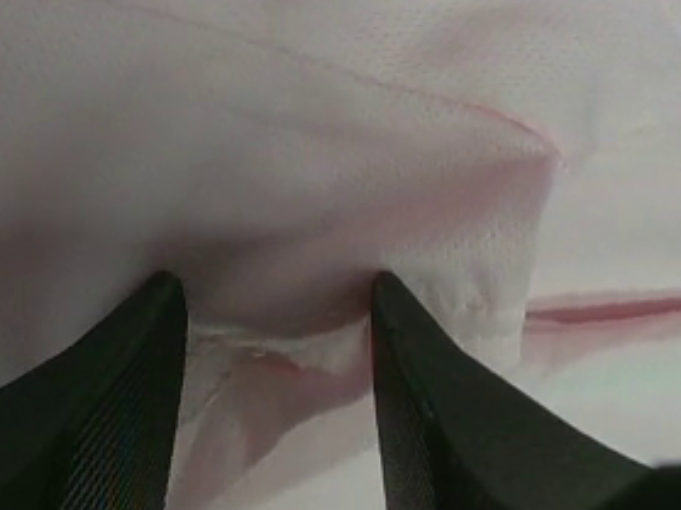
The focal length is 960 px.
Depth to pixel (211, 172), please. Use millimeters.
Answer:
It's roughly 151mm from the lens.
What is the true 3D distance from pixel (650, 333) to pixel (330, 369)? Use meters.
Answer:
~0.077m
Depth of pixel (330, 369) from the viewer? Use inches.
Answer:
The camera is 7.0in from pixel (330, 369).
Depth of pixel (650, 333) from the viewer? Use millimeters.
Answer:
Looks like 211mm.
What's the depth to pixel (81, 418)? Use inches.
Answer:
Maybe 3.5in.
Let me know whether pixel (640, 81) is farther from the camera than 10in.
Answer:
no
